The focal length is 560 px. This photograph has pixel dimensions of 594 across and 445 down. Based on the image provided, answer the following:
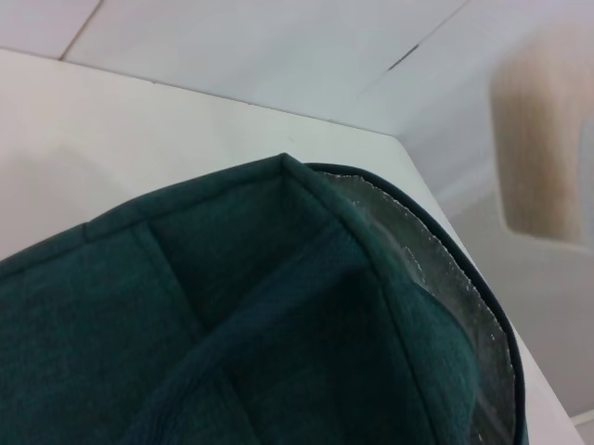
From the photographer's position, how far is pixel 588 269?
1546 mm

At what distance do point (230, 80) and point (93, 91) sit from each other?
6.06 inches

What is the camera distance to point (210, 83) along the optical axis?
0.552 metres

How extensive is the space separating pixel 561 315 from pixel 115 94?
141.4cm

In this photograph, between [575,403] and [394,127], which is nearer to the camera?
[394,127]

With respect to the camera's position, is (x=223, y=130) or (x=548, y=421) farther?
(x=548, y=421)

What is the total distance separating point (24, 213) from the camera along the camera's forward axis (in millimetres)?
343

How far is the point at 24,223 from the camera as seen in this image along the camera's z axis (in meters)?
0.340

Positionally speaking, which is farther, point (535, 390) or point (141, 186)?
point (535, 390)

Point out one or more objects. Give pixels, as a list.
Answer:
- blurred lunch box [548, 139]

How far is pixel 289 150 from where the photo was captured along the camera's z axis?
0.635m

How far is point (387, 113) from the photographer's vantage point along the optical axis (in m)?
0.810

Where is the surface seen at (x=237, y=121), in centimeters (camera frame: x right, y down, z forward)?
(-5.6, -10.8, 58.6)

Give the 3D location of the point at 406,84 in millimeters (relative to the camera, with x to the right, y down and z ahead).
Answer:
(151, -186, 748)

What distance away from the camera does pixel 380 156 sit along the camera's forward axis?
0.828 m

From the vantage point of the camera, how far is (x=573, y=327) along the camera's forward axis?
1.488 metres

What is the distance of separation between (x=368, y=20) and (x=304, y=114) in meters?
0.158

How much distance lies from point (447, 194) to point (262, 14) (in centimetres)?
104.4
